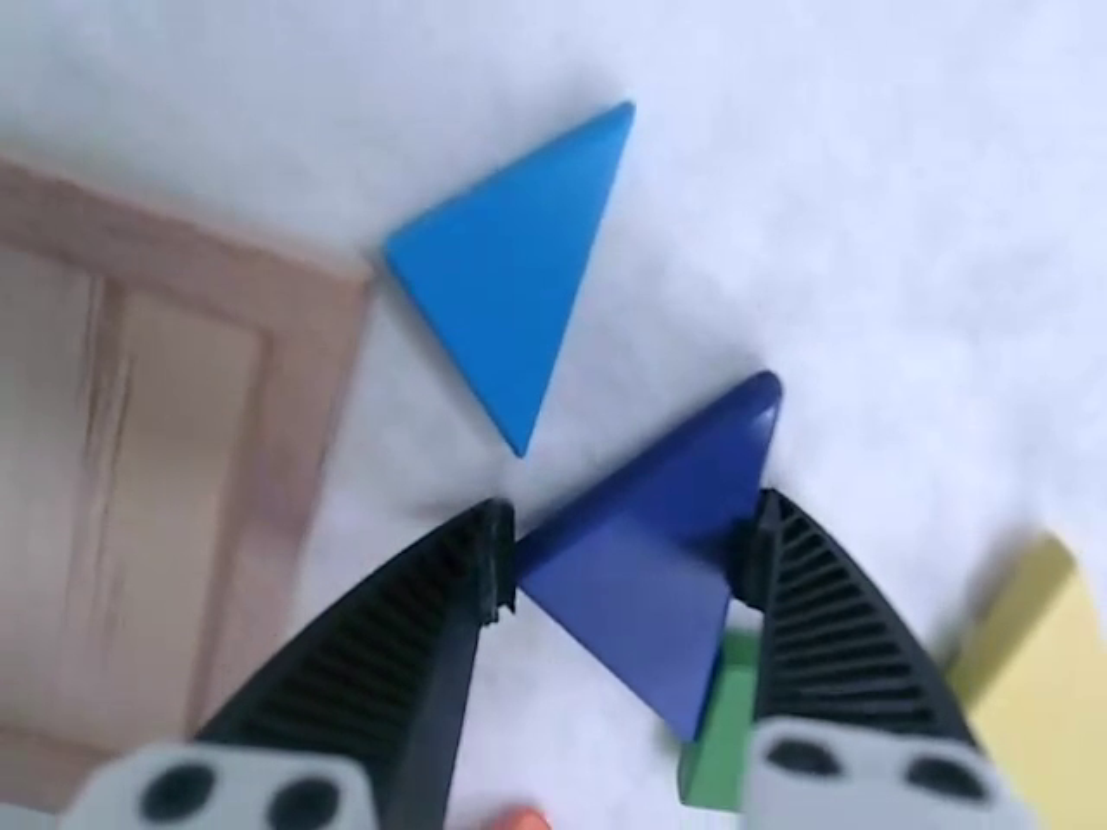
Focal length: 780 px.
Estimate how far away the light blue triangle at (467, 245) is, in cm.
9.2
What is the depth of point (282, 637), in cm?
13.6
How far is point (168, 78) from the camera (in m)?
0.101
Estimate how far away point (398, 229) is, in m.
0.104
